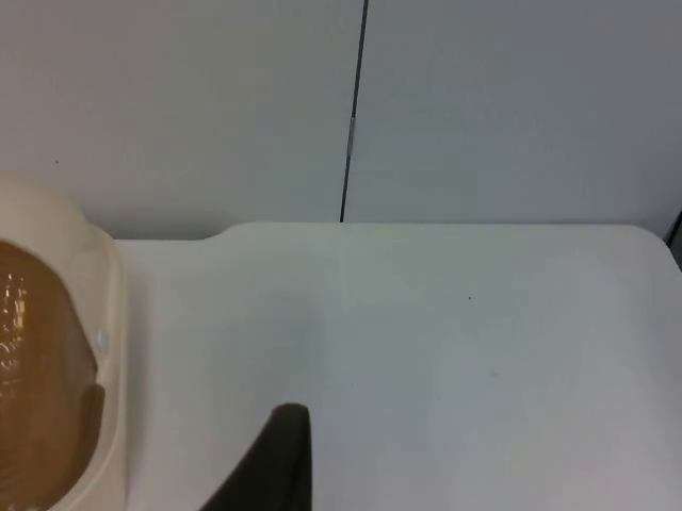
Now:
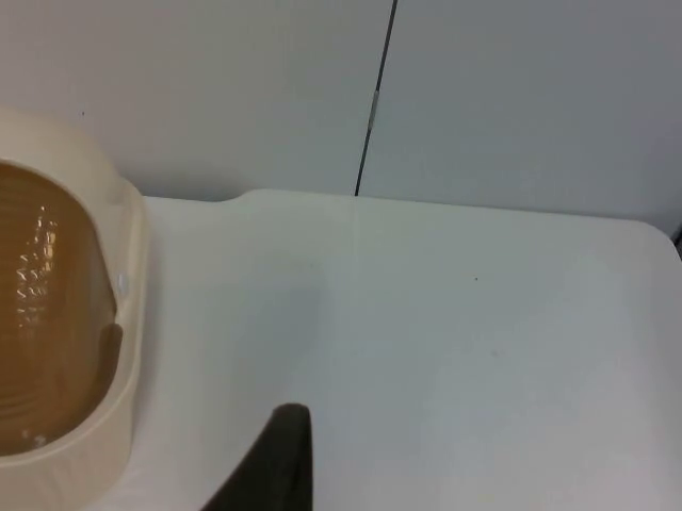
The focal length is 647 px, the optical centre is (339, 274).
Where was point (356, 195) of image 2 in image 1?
[342, 221]
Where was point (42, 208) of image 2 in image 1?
[9, 276]
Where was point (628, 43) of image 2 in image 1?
[603, 49]
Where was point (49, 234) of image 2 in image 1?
[18, 303]
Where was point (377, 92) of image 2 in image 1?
[354, 117]
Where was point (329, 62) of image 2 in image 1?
[302, 92]
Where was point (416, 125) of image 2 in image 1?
[395, 147]
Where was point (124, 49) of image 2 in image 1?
[92, 95]
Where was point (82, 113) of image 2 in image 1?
[56, 161]
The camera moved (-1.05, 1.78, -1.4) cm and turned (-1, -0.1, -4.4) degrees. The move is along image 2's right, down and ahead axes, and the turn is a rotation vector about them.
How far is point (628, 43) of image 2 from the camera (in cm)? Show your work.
In image 1: (603, 49)
Lens distortion: small
With the camera's turn undone = (603, 49) rotated by (1, 0.1, 4.4) degrees = (623, 57)
Parallax in y = 57 − 43 = 14 px
Pixels from centre = 57 − 274 = -217 px
Depth = (focal length × move down − pixels from centre × move ahead) / parallax = (647 × 1.78 − (-217) × (-1.4)) / 14 = (1151.66 − 303.8) / 14 = 847.86 / 14 = 60.6 cm
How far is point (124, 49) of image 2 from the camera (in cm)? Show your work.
In image 1: (92, 95)
Lens distortion: small
With the camera's turn undone = (92, 95) rotated by (1, 0.1, 4.4) degrees = (107, 64)
Parallax in x = 107 − 124 = -17 px
Pixels from centre = 107 − 339 = -232 px
Depth = (focal length × move right − pixels from centre × move ahead) / parallax = (647 × (-1.05) − (-232) × (-1.4)) / (-17) = (-679.35 − 324.8) / (-17) = -1004.15 / (-17) = 59.1 cm
